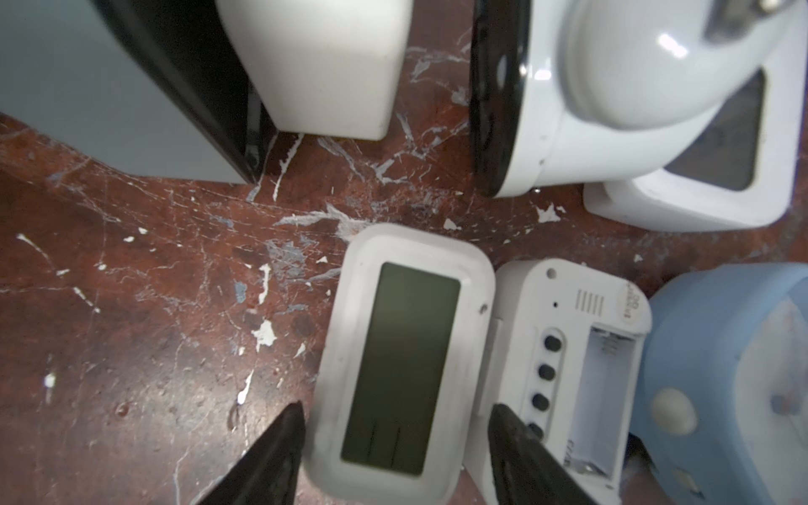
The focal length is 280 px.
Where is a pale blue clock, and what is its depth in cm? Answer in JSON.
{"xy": [720, 371], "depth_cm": 9.2}
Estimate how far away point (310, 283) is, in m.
0.126
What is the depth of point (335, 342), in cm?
9.6
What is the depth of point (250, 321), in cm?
12.2
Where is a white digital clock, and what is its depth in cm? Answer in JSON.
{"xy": [402, 358], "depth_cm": 9.8}
